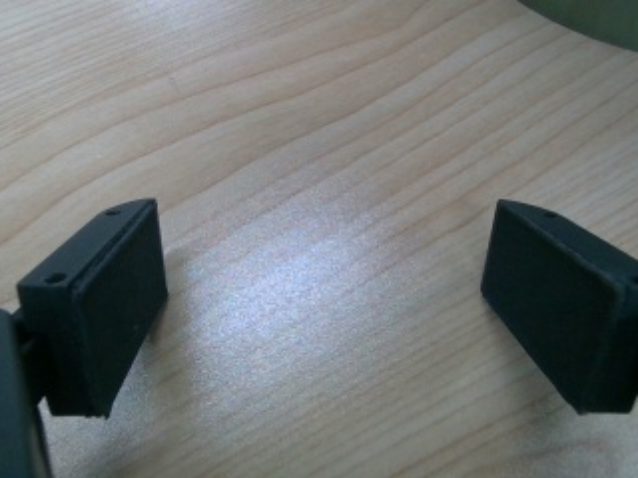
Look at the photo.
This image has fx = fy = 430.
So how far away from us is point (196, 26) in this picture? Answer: 0.137 metres.
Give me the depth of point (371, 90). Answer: 0.130 metres.
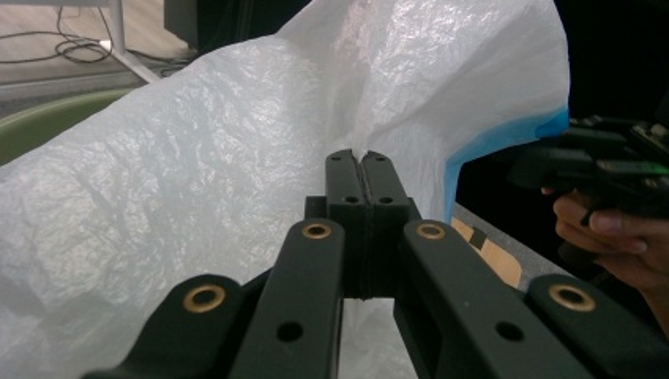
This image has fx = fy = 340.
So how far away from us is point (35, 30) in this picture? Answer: 1.751 metres.
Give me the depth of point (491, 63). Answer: 0.136 metres.
